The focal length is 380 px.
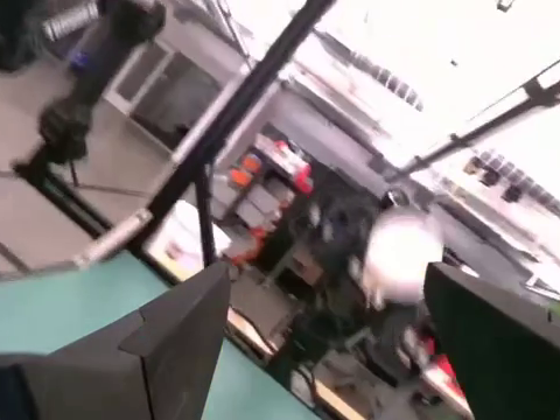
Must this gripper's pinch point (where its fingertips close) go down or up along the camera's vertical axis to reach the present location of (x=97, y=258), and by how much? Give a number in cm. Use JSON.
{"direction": "down", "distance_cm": 6.0}

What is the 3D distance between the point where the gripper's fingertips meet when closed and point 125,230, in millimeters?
613

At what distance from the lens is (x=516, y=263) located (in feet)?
13.142

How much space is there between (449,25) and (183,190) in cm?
307.4

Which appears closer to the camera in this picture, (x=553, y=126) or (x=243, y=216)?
(x=243, y=216)

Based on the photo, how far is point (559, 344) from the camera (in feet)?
0.194

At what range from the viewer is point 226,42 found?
454.2 cm

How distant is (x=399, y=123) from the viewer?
157.95 inches

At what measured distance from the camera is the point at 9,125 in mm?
3321

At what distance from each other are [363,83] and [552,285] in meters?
2.975

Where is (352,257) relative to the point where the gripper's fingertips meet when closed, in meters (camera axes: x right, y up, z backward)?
(0.055, -0.025, -0.244)

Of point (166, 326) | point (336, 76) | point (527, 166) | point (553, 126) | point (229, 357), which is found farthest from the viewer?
point (336, 76)

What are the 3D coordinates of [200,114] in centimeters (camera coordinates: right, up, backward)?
(-95.2, 113.4, -452.4)

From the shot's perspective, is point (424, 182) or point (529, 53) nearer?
point (529, 53)

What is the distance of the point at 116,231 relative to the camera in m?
0.649

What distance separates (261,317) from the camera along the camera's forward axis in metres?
3.265

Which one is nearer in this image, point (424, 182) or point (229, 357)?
point (229, 357)

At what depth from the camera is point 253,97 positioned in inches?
26.73

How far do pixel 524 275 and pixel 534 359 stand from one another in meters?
4.777

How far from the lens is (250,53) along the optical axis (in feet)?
14.892

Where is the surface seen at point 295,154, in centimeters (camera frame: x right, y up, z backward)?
(11.6, 40.6, -276.8)

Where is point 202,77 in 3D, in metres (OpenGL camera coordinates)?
(-0.916, 1.564, -4.473)

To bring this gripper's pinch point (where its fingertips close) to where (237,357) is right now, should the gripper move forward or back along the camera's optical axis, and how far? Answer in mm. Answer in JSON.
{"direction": "forward", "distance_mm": 545}

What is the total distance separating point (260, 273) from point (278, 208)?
3.931 feet

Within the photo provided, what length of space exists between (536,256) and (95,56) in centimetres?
456.4

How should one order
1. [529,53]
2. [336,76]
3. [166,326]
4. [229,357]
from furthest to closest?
1. [336,76]
2. [529,53]
3. [229,357]
4. [166,326]

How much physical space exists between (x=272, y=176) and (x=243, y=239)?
526mm
